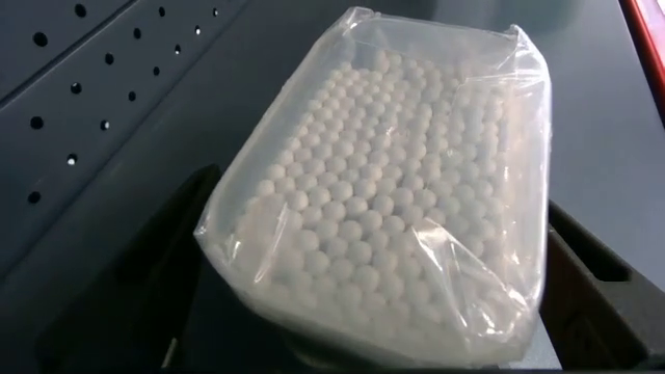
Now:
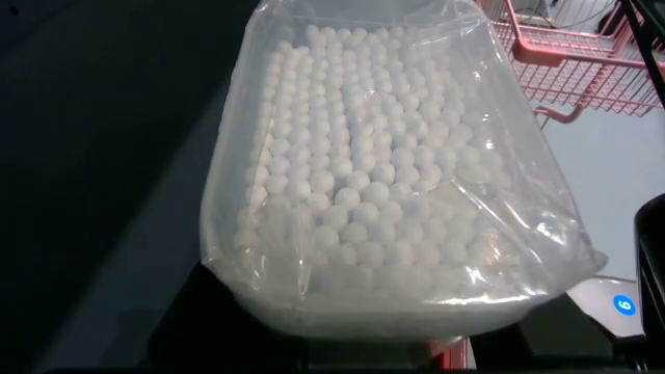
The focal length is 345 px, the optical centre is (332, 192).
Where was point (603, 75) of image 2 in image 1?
out of view
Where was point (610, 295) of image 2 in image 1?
out of view
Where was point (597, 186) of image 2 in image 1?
out of view
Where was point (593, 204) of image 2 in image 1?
out of view
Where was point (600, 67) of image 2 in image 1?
out of view
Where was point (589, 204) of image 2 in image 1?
out of view
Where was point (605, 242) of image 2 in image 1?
out of view
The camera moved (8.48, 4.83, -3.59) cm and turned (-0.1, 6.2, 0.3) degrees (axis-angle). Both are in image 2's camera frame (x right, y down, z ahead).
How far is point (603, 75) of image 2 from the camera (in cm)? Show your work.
In image 1: out of view, so can't triangulate
Estimated depth ≈ 62.4 cm
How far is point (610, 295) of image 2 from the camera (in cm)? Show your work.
In image 1: out of view, so can't triangulate
Estimated depth ≈ 87.5 cm
